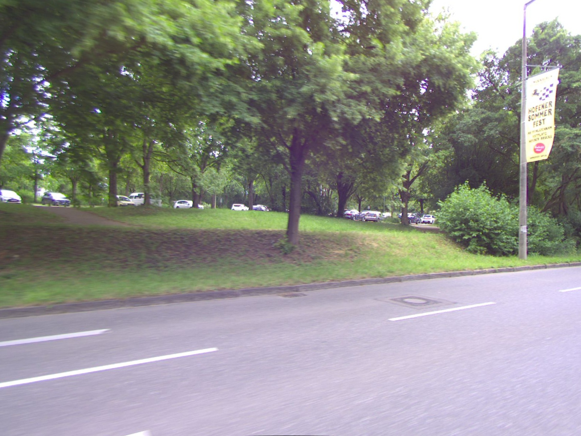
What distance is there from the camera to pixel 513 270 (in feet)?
41.8

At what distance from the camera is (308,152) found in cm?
1390

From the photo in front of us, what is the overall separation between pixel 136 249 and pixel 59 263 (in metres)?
2.08

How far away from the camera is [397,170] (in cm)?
1409

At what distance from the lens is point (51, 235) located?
10383 millimetres

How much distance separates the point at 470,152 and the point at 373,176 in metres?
17.3

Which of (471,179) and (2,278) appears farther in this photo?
(471,179)

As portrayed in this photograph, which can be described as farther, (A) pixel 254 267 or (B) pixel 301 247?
(B) pixel 301 247

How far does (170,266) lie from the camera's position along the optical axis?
980 cm

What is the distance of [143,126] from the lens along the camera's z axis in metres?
11.5

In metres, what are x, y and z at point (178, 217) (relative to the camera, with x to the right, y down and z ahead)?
(-6.08, -0.05, 19.41)

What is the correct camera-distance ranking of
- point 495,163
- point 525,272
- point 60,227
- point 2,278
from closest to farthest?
point 2,278, point 60,227, point 525,272, point 495,163

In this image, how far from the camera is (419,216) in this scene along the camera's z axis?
62668mm

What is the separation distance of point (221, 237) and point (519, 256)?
12.7 meters

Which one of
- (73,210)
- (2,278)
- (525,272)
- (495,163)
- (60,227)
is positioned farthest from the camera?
(495,163)

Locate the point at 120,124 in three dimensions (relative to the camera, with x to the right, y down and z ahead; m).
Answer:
(-5.70, -3.02, 12.05)

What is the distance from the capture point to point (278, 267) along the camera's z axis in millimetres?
10399

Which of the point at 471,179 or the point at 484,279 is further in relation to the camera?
the point at 471,179

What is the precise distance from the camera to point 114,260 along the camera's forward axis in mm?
9642

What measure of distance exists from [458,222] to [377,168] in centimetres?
732

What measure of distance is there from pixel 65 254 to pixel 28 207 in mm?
11205

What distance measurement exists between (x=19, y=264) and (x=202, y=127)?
540 cm

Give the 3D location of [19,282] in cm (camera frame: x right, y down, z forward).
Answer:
(-541, 124, 715)
